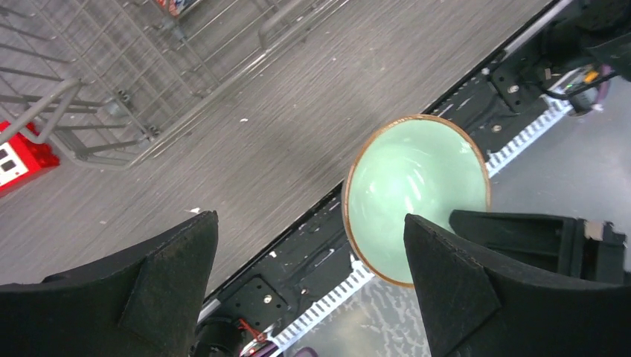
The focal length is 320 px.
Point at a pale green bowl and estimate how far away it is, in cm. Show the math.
Location: (419, 174)
Endpoints: (354, 249), (467, 135)
Span in the image = √((467 − 354)² + (249 − 135)²) = 161 px
Physical span ≈ 11.6 cm
Depth = focal length × physical span / span in the image = 320 × 11.6 / 161 = 23.1 cm
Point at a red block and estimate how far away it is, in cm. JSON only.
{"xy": [29, 159], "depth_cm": 37.0}
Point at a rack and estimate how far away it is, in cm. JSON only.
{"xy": [152, 59], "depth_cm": 39.3}
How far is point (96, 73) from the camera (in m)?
0.38
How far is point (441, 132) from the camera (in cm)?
23.1
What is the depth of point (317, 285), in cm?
45.8
